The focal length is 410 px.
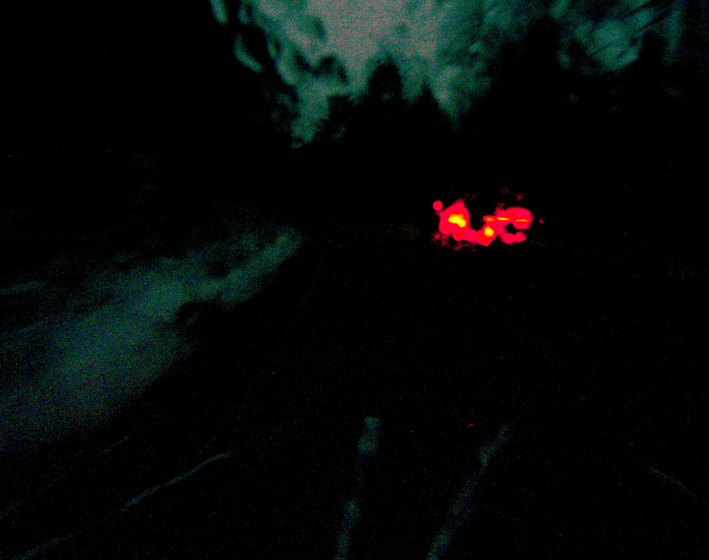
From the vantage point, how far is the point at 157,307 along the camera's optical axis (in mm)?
6444

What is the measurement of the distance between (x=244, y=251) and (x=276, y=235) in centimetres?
853

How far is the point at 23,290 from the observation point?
4.96 meters

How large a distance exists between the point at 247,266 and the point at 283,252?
4.68 metres

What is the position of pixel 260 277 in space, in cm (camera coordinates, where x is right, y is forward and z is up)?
(-229, 1015, 7)

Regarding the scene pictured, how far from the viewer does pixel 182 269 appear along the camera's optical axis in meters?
8.19

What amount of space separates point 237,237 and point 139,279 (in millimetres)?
7550

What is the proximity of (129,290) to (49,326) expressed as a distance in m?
1.60

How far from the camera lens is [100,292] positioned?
589 cm

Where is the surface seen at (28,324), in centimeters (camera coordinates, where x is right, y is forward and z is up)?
(-341, 458, -43)

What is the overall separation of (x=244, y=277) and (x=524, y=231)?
650cm

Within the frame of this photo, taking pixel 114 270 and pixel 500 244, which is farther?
pixel 500 244

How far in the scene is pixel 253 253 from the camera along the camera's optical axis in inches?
542

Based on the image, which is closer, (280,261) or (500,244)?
(500,244)

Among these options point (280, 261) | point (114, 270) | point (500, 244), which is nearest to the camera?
point (114, 270)

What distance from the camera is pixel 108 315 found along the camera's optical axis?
5.65 metres

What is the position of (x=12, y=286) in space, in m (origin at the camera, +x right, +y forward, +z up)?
(-3.80, 4.79, -0.04)

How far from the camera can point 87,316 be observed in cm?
535

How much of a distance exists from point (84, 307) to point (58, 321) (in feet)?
1.71

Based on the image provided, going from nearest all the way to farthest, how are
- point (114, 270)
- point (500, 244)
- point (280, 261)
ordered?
1. point (114, 270)
2. point (500, 244)
3. point (280, 261)

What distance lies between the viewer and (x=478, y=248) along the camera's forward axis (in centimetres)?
794

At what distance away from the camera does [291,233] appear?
28.1 m
